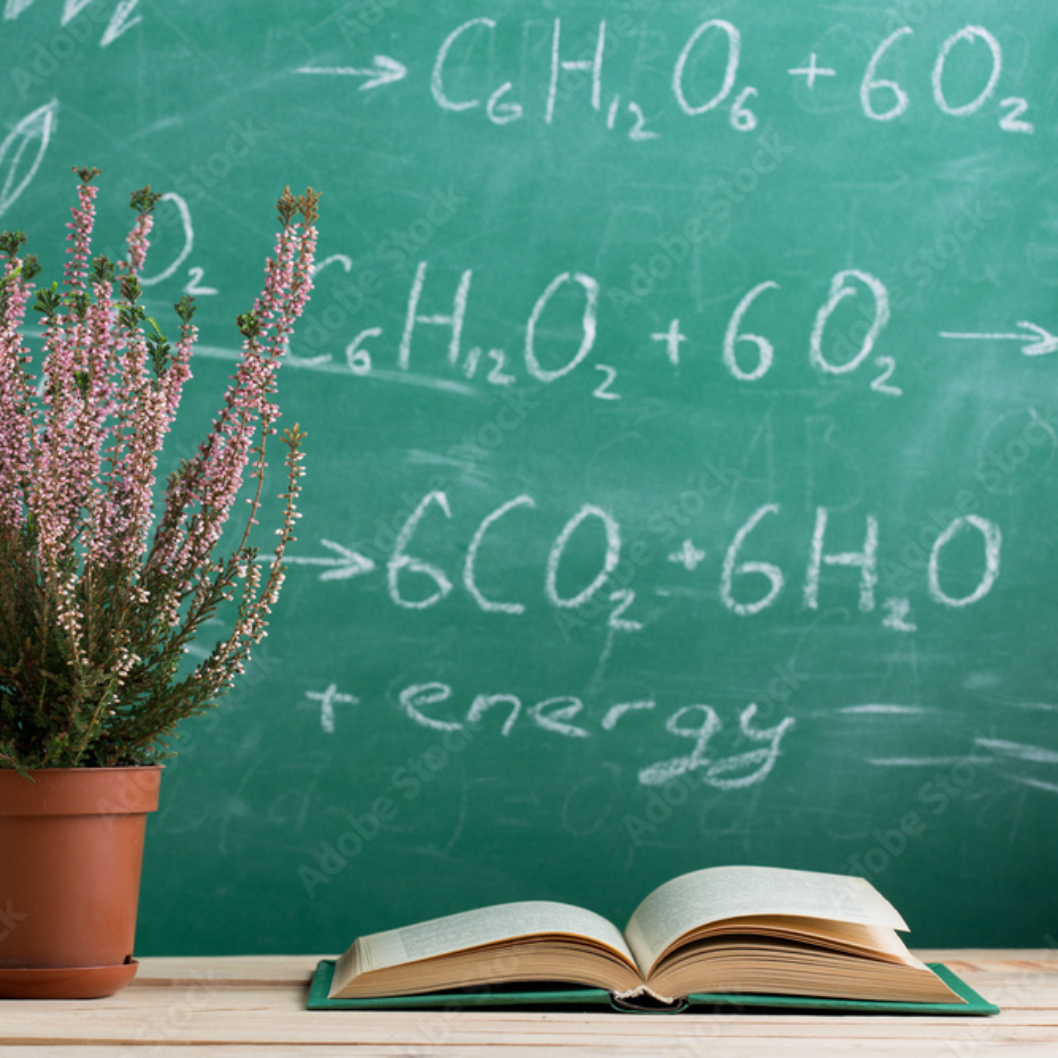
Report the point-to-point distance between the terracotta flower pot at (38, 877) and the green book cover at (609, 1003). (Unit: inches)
9.3 inches
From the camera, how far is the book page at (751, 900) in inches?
30.3 inches
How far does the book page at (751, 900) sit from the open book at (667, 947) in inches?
1.7 inches
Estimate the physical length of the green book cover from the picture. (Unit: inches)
10.8 inches
